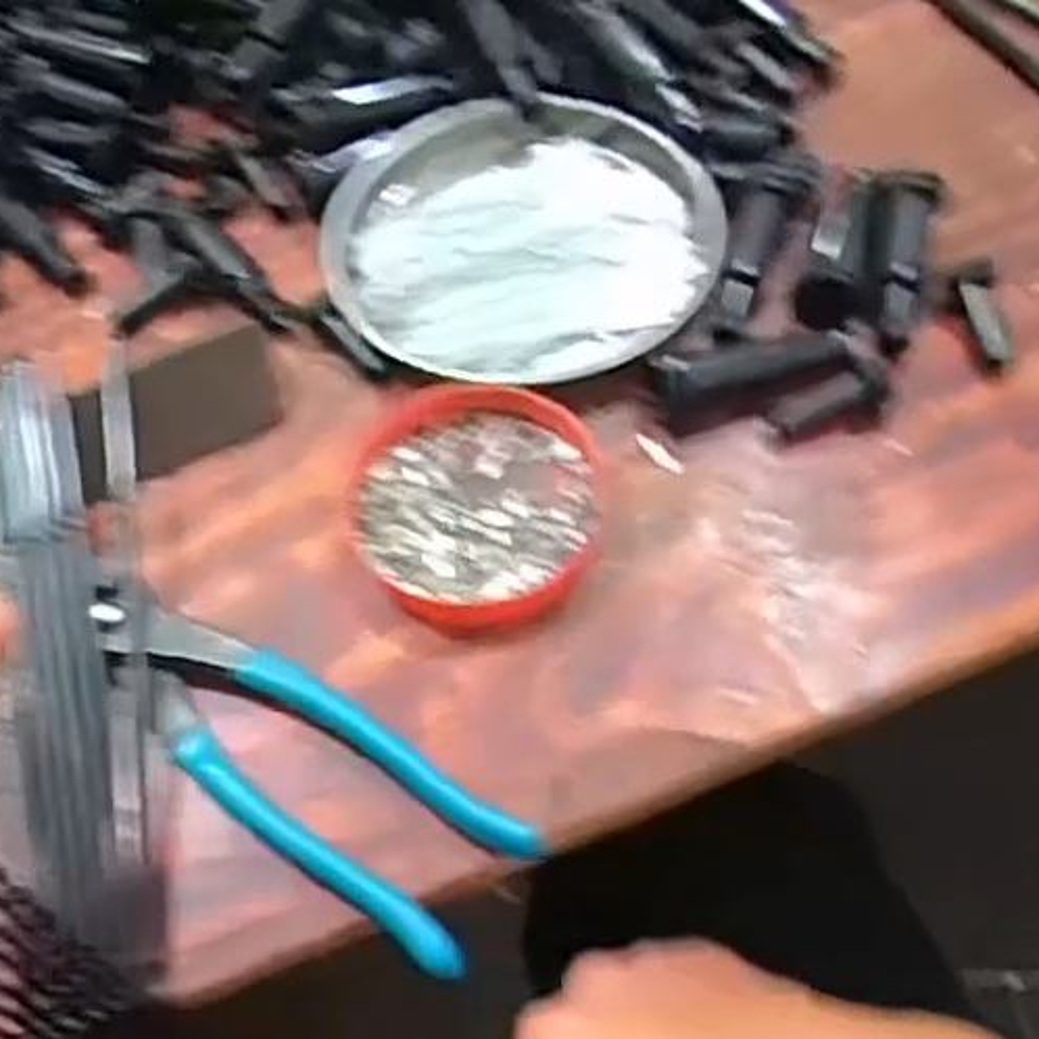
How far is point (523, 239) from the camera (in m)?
0.42
